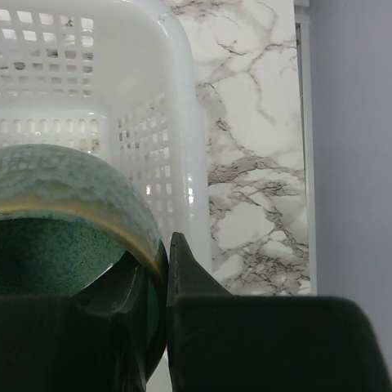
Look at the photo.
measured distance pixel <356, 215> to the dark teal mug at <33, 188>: 0.315 metres
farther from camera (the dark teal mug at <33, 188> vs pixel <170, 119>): pixel <170, 119>
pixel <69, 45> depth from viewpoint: 0.185 metres
